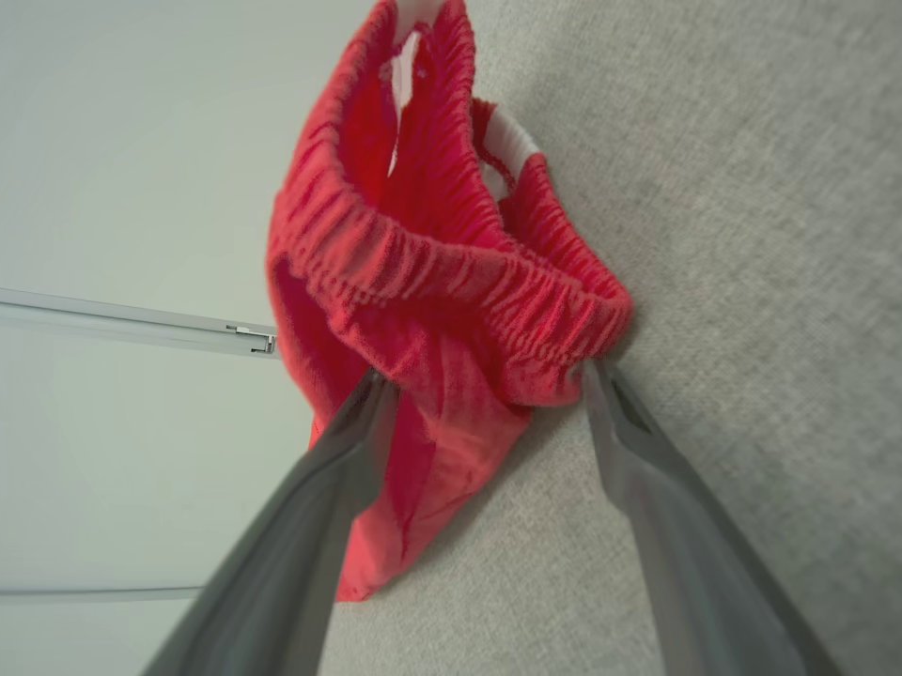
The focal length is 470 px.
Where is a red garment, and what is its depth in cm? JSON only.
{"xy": [443, 287], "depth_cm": 8.8}
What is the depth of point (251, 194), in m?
0.589
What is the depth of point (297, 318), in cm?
9.8
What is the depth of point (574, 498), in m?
0.111
